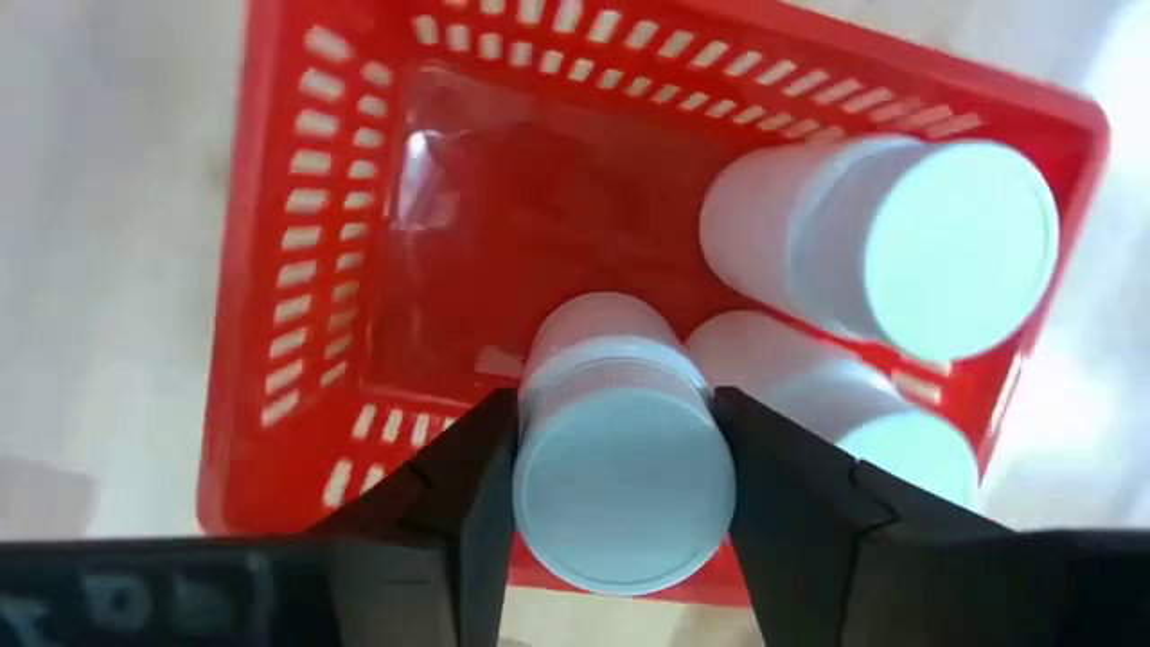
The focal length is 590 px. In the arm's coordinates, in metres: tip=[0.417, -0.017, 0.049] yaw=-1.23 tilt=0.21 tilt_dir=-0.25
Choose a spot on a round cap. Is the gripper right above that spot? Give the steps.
Round cap: pixel (624, 469)
Spot straight below the gripper: (627, 422)
Offset right in the picture ~ -0.005 m
Offset up in the picture ~ 0.002 m
Picture right, in the arm's axes = (cos(yaw), sin(yaw)) = (cos(-1.23), sin(-1.23)) = (0.334, -0.942)
Picture up, in the arm's axes = (-sin(yaw), cos(yaw)) = (0.942, 0.334)
Move = offset right * picture right + offset up * picture up = -0.005 * (0.334, -0.942) + 0.002 * (0.942, 0.334) = (0.000, 0.005) m
New position = tip + move = (0.417, -0.017) + (0.000, 0.005) = (0.417, -0.012) m
Distance to move = sqrt(0.000**2 + 0.005**2) = 0.005 m
Lined up (within 0.02 m)? 0.005 < 0.02, so yes
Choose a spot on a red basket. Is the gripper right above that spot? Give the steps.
Red basket: pixel (372, 293)
Spot straight below the gripper: (627, 422)
Offset right in the picture ~ -0.055 m
Offset up in the picture ~ 0.018 m
Picture right, in the arm's axes = (cos(yaw), sin(yaw)) = (cos(-1.23), sin(-1.23)) = (0.334, -0.942)
Picture up, in the arm's axes = (-sin(yaw), cos(yaw)) = (0.942, 0.334)
Move = offset right * picture right + offset up * picture up = -0.055 * (0.334, -0.942) + 0.018 * (0.942, 0.334) = (-0.001, 0.058) m
New position = tip + move = (0.417, -0.017) + (-0.001, 0.058) = (0.416, 0.041) m
Distance to move = sqrt((-0.001)**2 + 0.058**2) = 0.058 m
Lined up (within 0.02 m)? 0.058 >= 0.02, so no
